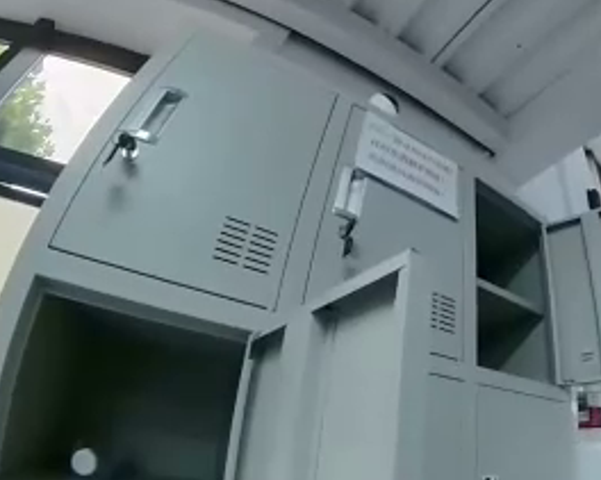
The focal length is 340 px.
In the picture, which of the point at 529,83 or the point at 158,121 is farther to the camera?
the point at 529,83

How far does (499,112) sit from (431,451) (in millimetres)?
1803

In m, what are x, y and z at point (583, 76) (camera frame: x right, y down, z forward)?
(1.151, -0.835, 1.188)

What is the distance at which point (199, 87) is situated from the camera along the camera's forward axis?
538mm

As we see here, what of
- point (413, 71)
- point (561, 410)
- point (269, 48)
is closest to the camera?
point (561, 410)

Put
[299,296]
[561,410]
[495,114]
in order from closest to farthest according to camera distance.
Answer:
1. [299,296]
2. [561,410]
3. [495,114]

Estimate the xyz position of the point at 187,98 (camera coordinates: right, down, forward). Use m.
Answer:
(-0.165, -0.201, 0.521)

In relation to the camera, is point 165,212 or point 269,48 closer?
point 165,212

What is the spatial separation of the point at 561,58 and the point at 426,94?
663 millimetres

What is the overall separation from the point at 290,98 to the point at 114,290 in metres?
0.39

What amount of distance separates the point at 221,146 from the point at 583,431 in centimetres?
88.4

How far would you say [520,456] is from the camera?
0.40 m

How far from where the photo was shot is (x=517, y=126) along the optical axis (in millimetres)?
1514

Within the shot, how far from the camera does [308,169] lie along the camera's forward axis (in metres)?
0.53

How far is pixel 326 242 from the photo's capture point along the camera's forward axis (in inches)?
18.89

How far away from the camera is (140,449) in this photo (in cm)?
56.2

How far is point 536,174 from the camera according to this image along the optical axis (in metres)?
1.52

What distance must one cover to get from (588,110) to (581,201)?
1.07 metres

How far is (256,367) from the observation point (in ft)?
1.20

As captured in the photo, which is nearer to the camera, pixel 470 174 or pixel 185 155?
pixel 185 155

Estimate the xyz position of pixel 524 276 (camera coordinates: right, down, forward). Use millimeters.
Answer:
(568, 71, 759)

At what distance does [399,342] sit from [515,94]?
1.85 metres

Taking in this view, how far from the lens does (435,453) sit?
36.9 centimetres
